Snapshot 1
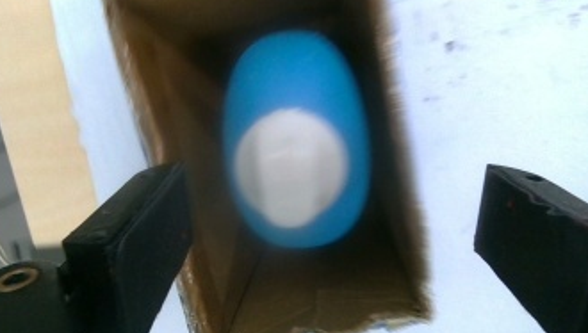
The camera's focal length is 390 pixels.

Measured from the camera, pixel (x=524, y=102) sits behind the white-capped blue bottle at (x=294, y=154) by 16 centimetres.
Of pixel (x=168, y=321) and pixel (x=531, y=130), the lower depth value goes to pixel (x=531, y=130).
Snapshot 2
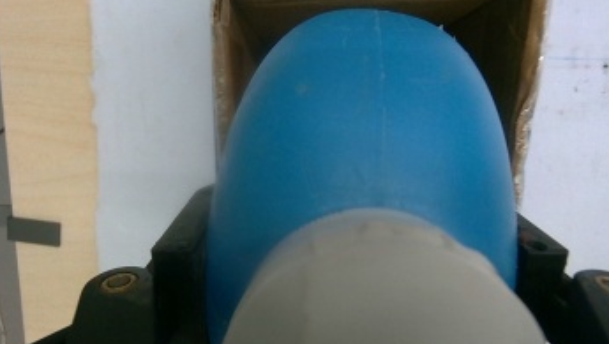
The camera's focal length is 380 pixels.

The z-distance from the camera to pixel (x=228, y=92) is 12 centimetres.
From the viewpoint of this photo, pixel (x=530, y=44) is 12 centimetres away.
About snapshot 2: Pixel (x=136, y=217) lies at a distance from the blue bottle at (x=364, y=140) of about 27 centimetres.
